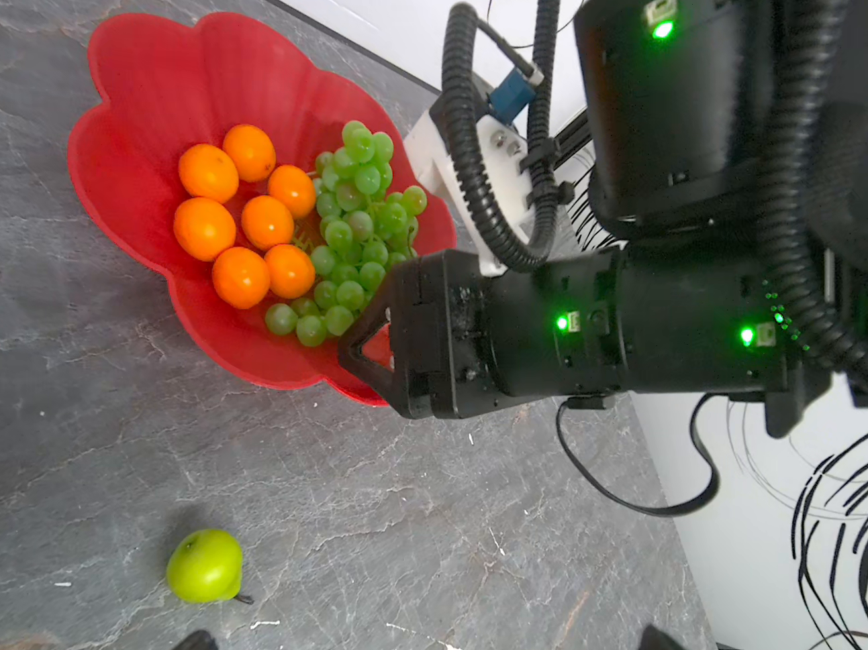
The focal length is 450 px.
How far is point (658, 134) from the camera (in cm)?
12.8
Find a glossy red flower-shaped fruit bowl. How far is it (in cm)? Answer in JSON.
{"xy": [186, 82], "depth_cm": 27.6}
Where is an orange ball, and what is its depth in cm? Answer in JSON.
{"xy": [239, 273], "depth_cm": 25.8}
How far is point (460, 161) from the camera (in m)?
0.15
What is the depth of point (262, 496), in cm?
25.9
